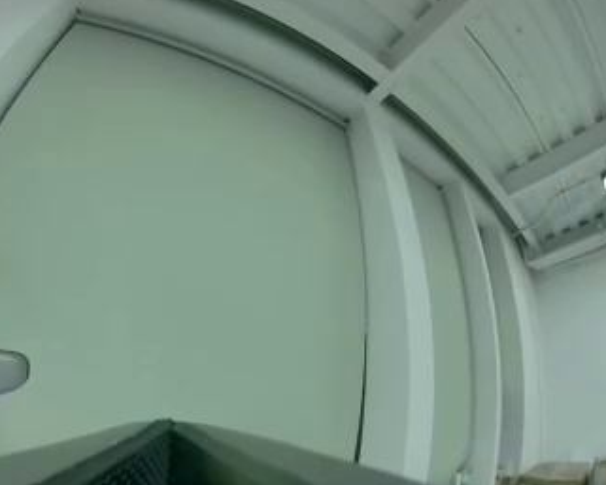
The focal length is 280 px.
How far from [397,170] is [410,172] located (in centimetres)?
55.7

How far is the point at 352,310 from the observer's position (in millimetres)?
1208

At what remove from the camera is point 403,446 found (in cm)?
91.0

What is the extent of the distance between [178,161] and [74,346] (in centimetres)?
68.7

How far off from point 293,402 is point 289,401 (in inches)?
0.70

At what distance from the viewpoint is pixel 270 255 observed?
3.340 feet

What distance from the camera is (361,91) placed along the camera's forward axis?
1682 mm

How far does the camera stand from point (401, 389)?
1019 millimetres

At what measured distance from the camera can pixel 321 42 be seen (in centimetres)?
142.2

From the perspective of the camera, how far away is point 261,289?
0.938 m

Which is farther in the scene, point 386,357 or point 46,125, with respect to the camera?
point 386,357

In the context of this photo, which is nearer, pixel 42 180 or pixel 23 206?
pixel 23 206

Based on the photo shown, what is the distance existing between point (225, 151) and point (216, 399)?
87.6 centimetres

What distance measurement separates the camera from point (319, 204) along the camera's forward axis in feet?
4.293

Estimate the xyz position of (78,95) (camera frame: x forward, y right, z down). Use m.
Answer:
(0.747, -0.720, -0.564)

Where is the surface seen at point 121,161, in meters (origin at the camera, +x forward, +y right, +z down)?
(0.765, -0.542, -0.279)

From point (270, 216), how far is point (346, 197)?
0.517m

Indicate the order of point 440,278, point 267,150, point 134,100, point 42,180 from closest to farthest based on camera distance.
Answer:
1. point 42,180
2. point 134,100
3. point 267,150
4. point 440,278

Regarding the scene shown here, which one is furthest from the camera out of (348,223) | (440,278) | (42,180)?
(440,278)

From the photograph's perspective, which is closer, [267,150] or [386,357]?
[386,357]

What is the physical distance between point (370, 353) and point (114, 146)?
4.056 feet

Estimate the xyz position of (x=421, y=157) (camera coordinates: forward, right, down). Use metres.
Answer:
(2.065, 0.831, -0.578)

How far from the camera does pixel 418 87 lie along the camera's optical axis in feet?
6.028
